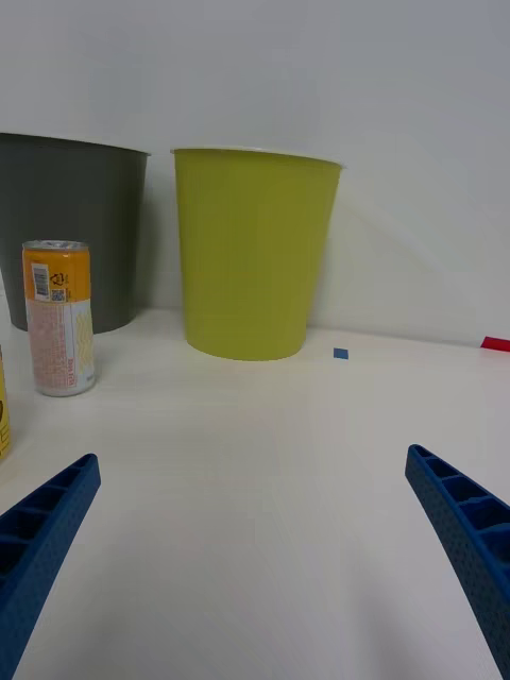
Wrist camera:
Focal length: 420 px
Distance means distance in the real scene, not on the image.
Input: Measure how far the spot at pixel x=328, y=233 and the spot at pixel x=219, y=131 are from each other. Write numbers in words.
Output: twenty-one centimetres
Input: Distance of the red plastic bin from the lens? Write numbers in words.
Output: not found
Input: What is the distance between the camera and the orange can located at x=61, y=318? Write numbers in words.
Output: thirty-five centimetres
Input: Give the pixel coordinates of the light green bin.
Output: x=256, y=251
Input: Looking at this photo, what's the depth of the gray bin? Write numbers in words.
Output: forty-seven centimetres
